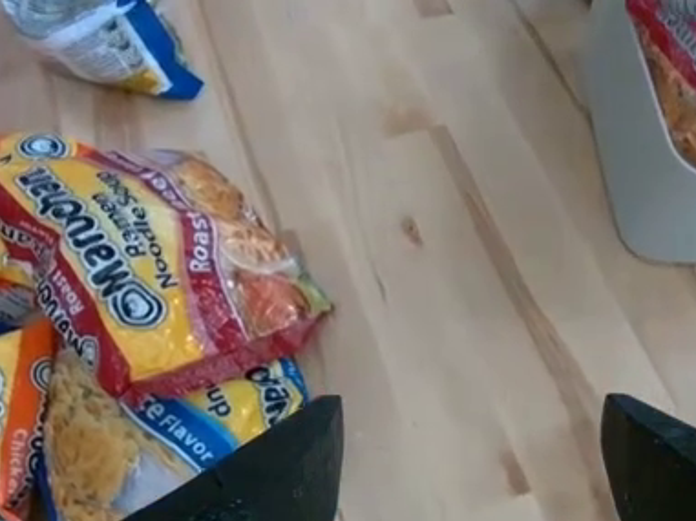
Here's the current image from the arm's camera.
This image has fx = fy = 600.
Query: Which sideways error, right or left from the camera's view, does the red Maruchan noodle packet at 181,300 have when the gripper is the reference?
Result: Left
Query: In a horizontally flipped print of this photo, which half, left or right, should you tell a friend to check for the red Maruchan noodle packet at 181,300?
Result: Right
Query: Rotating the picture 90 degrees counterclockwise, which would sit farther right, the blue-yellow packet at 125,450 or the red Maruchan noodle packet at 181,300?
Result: The blue-yellow packet
